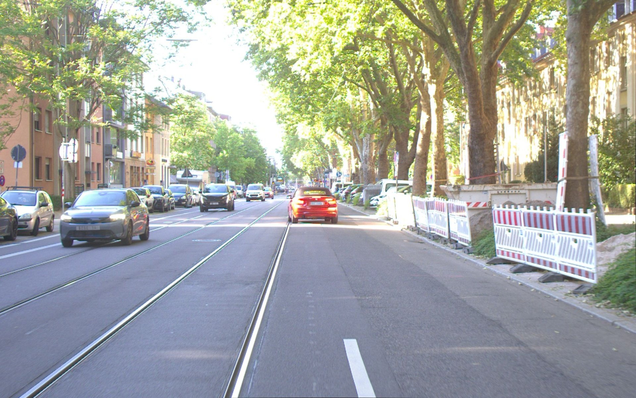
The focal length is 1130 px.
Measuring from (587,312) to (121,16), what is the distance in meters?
47.3

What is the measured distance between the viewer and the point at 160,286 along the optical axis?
55.2 ft

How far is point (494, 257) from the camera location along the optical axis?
23.7 meters

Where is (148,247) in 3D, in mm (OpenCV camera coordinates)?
(-4072, 1262, 27639)

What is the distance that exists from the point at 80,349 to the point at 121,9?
4937cm

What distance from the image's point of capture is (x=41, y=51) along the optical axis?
2496 inches

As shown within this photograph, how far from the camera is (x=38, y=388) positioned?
8.58 metres

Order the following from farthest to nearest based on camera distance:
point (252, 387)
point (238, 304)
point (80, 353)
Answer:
point (238, 304) → point (80, 353) → point (252, 387)

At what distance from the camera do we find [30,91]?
187 ft

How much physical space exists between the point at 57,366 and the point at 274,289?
734 cm

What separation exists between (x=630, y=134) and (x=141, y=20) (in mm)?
25571

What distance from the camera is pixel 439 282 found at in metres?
18.1

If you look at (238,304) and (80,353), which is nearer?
(80,353)

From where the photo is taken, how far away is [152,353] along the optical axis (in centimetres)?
1021

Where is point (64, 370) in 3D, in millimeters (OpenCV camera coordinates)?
(-2074, 1437, 9349)

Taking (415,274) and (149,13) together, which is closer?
(415,274)

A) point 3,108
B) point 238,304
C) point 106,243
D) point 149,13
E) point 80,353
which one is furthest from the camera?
point 3,108

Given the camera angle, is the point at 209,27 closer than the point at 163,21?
Yes

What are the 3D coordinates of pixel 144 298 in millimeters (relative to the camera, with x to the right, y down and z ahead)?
(-2283, 1368, 15115)

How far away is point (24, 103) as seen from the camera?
214 feet

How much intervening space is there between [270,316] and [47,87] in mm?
45455

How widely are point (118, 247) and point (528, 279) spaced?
40.4ft

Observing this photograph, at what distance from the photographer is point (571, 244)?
17269mm
